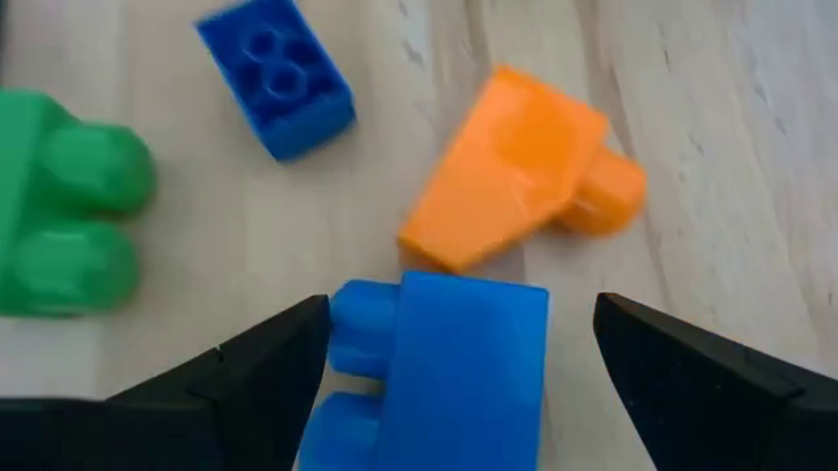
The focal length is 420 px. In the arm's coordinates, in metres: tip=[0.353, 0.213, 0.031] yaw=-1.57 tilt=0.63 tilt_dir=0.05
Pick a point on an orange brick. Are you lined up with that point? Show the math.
Orange brick: pixel (516, 170)
Spot straight below the gripper: (462, 308)
Error right in the image ≈ 0.016 m
Error up in the image ≈ 0.038 m
Image right, in the arm's axes = (cos(yaw), sin(yaw)) = (cos(-1.57), sin(-1.57)) = (0.001, -1.000)
Image up, in the arm's axes = (-sin(yaw), cos(yaw)) = (1.000, 0.001)
Move = error right · image right + error up · image up = 0.016 · (0.001, -1.000) + 0.038 · (1.000, 0.001) = (0.038, -0.016) m
Target = tip + move = (0.353, 0.213) + (0.038, -0.016) = (0.391, 0.197) m
Length of the move = √(0.038² + (-0.016)²) = 0.041 m
Lined up (within 0.02 m)? 0.041 ≥ 0.02, so no
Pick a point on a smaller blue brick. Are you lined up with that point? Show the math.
Smaller blue brick: pixel (274, 76)
Spot straight below the gripper: (462, 308)
Error right in the image ≈ -0.058 m
Error up in the image ≈ 0.074 m
Image right, in the arm's axes = (cos(yaw), sin(yaw)) = (cos(-1.57), sin(-1.57)) = (0.001, -1.000)
Image up, in the arm's axes = (-sin(yaw), cos(yaw)) = (1.000, 0.001)
Move = error right · image right + error up · image up = -0.058 · (0.001, -1.000) + 0.074 · (1.000, 0.001) = (0.074, 0.058) m
Target = tip + move = (0.353, 0.213) + (0.074, 0.058) = (0.427, 0.271) m
Length of the move = √(0.074² + 0.058²) = 0.094 m
Lined up (within 0.02 m)? 0.094 ≥ 0.02, so no
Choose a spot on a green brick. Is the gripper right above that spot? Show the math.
Green brick: pixel (66, 215)
Spot straight below the gripper: (462, 308)
Error right in the image ≈ -0.116 m
Error up in the image ≈ 0.028 m
Image right, in the arm's axes = (cos(yaw), sin(yaw)) = (cos(-1.57), sin(-1.57)) = (0.001, -1.000)
Image up, in the arm's axes = (-sin(yaw), cos(yaw)) = (1.000, 0.001)
Move = error right · image right + error up · image up = -0.116 · (0.001, -1.000) + 0.028 · (1.000, 0.001) = (0.028, 0.116) m
Target = tip + move = (0.353, 0.213) + (0.028, 0.116) = (0.381, 0.329) m
Length of the move = √(0.028² + 0.116²) = 0.119 m
Lined up (within 0.02 m)? 0.119 ≥ 0.02, so no
